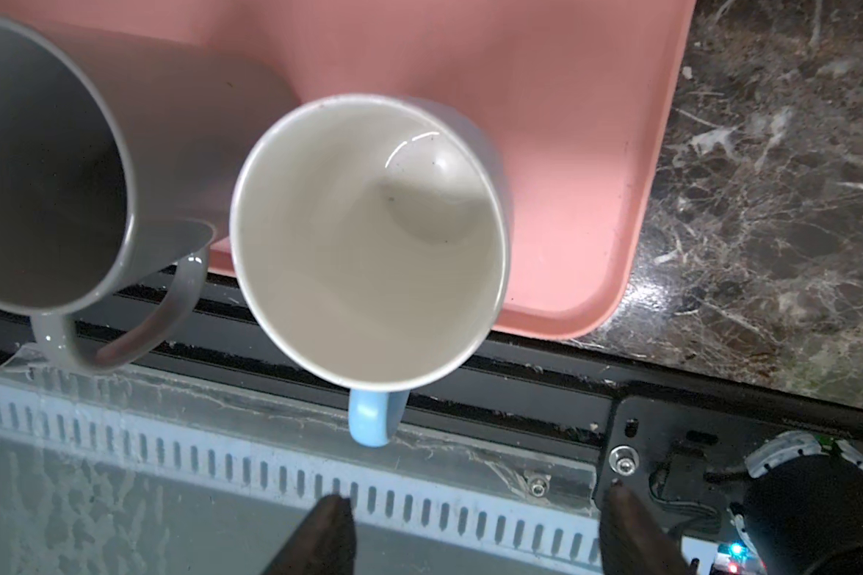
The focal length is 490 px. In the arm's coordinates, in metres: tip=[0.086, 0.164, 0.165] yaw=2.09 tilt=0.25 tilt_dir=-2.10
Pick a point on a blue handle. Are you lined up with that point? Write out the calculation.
Blue handle: pixel (377, 422)
Where the gripper would land: (520, 264)
Error right in the image ~ -0.043 m
Error up in the image ~ -0.026 m
Image right, in the arm's axes = (cos(yaw), sin(yaw)) = (cos(2.09), sin(2.09)) = (-0.496, 0.868)
Image up, in the arm's axes = (-sin(yaw), cos(yaw)) = (-0.868, -0.496)
Move = error right * image right + error up * image up = -0.043 * (-0.496, 0.868) + (-0.026) * (-0.868, -0.496) = (0.044, -0.024) m
Target = tip + move = (0.086, 0.164) + (0.044, -0.024) = (0.130, 0.140) m
Length of the move = sqrt(0.044**2 + (-0.024)**2) = 0.050 m
Lined up (within 0.02 m)? 0.050 >= 0.02, so no
